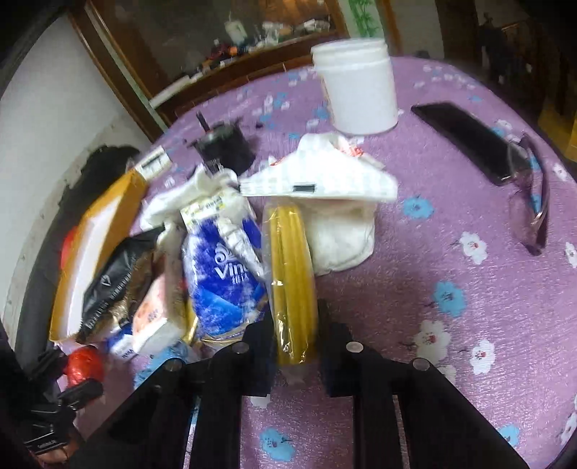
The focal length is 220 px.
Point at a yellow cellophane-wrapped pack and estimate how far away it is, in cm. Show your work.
Location: (292, 281)
Endpoints: (268, 286), (314, 281)
Span in pixels = sqrt((314 - 268)^2 + (286 - 281)^2) = 46 px
Real span: about 2.1 cm
Depth = focal length * real span / span in pixels = 220 * 2.1 / 46 = 10.0 cm
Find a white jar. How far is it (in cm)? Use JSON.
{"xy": [355, 87], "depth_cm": 16.9}
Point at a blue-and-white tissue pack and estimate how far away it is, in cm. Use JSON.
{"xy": [224, 274], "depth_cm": 11.7}
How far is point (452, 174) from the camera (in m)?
0.15
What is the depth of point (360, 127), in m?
0.21
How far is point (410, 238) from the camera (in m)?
0.14
